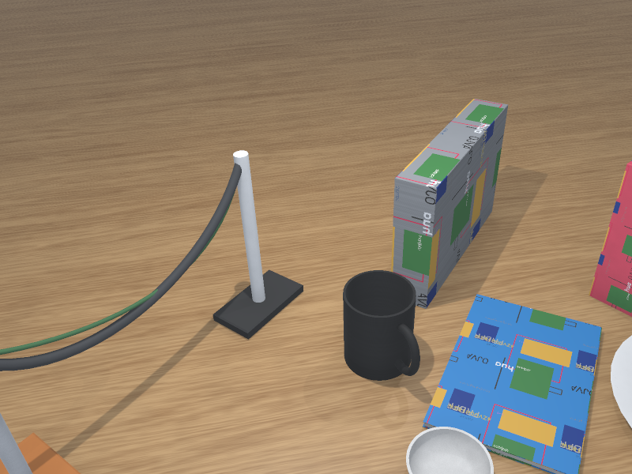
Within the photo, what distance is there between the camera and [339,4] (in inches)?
85.85

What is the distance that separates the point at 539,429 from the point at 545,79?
1.098 metres

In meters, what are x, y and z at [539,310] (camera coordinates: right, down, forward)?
(0.300, 0.099, 0.803)

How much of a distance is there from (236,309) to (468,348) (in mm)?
312

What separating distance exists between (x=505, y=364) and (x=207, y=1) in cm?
200.5

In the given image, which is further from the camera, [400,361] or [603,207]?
[603,207]

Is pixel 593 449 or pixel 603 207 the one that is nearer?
pixel 593 449

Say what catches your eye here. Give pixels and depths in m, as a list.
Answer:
- mug (380, 336): 0.685 m
- box (446, 197): 0.763 m

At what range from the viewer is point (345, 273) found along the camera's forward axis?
90.0 cm

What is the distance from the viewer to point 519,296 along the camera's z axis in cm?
84.2

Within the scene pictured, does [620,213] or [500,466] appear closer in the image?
[500,466]

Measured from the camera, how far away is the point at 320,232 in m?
0.991

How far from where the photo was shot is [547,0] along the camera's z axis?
6.917 feet

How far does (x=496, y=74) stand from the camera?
5.065 ft

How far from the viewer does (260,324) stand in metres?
0.803

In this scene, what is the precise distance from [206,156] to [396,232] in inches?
22.96

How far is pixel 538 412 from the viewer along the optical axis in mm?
669

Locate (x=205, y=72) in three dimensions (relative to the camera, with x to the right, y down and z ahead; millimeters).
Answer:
(-304, -455, 1648)
